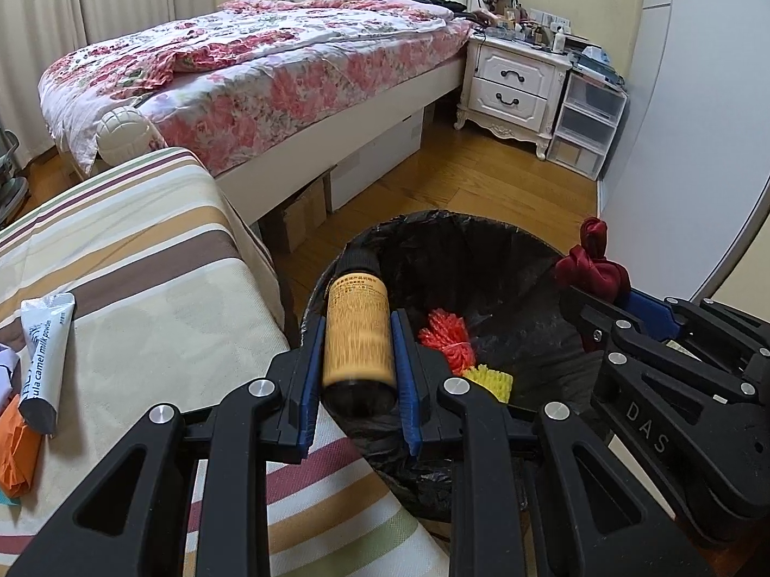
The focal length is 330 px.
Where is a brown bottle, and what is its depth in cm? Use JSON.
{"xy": [357, 353], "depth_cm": 9.7}
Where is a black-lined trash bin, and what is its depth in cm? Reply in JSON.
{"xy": [481, 270], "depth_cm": 33.4}
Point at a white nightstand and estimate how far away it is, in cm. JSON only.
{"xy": [511, 93], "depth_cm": 140.8}
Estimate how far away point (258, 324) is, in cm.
15.9
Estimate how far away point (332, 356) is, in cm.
9.9
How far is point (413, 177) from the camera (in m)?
1.36
